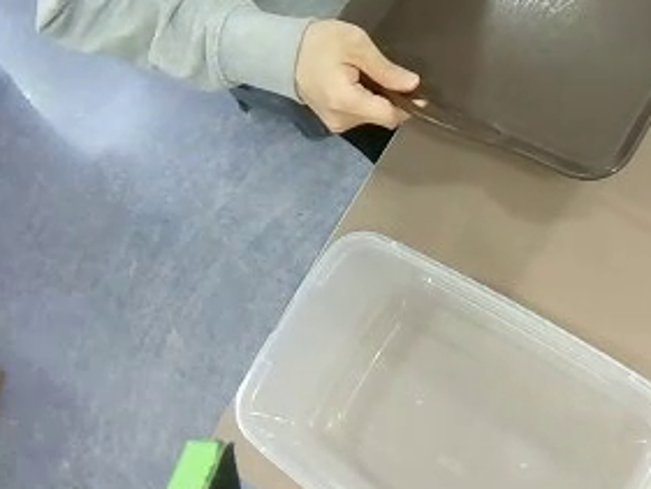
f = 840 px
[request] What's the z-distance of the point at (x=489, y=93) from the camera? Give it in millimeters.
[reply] about 660 mm
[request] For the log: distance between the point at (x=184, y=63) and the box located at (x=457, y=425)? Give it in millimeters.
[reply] about 398 mm
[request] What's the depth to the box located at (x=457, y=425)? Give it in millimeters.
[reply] about 725 mm
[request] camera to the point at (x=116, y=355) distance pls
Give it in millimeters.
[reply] about 2013 mm
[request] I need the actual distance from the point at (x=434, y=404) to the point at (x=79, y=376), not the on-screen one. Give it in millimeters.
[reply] about 1497 mm
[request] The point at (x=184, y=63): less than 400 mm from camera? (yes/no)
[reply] no
